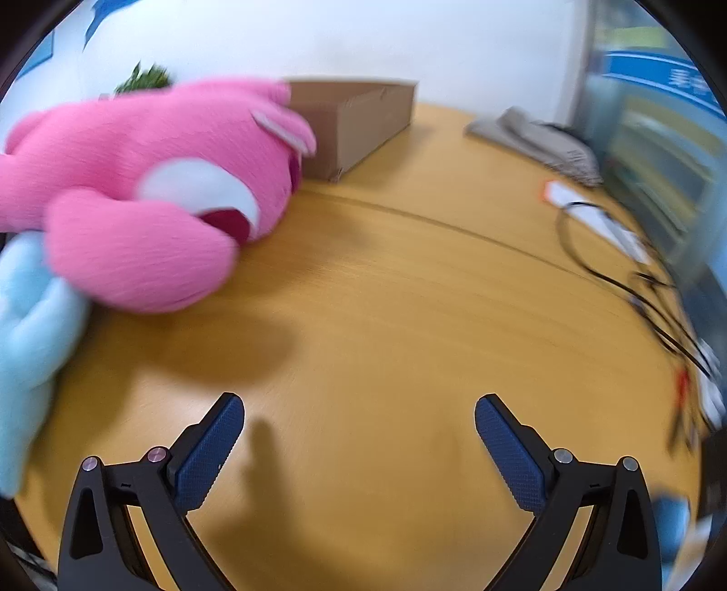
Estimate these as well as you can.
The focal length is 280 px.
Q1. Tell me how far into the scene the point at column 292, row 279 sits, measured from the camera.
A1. 0.173 meters

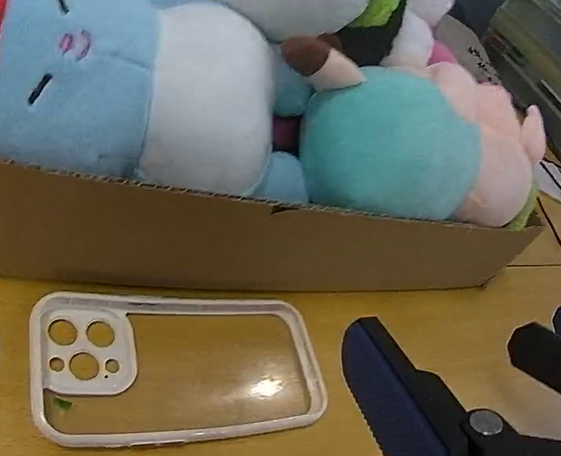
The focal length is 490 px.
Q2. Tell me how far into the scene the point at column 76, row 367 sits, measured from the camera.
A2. 0.203 meters

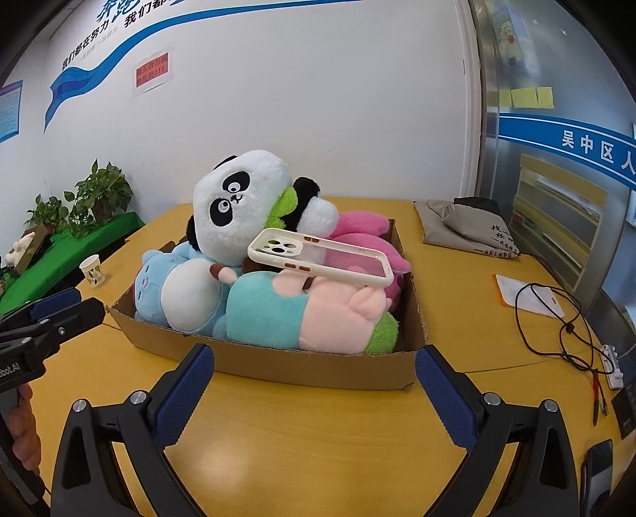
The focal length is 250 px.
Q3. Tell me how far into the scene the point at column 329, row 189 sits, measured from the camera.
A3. 0.886 meters

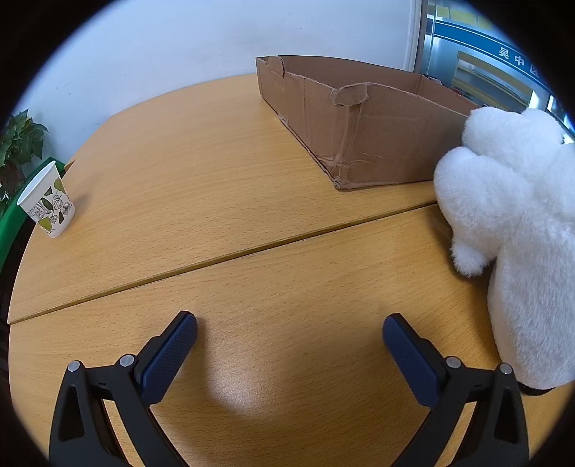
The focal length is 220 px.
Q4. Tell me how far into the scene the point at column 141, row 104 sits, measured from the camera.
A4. 0.438 meters

